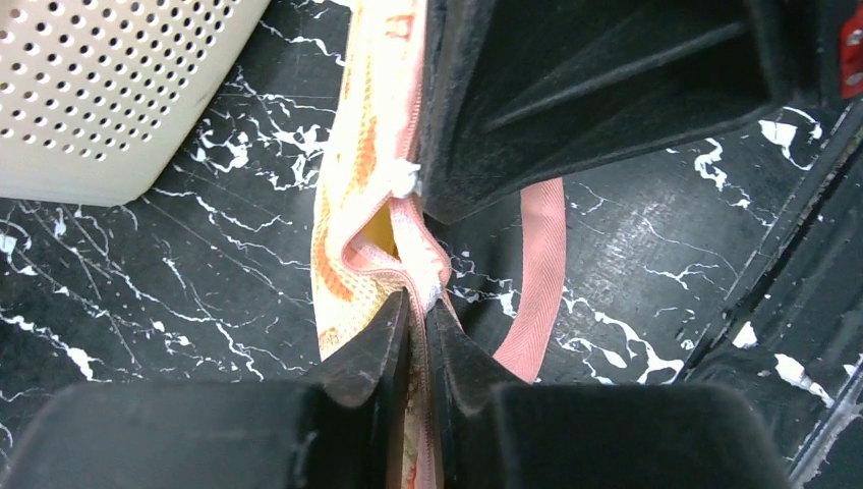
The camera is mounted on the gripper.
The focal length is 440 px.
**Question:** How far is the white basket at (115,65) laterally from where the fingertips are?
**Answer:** 0.158 meters left

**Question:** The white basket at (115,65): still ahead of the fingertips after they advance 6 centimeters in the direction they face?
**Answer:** yes

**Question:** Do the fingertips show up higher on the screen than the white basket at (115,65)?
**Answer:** no

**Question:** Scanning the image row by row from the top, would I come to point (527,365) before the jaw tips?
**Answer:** no

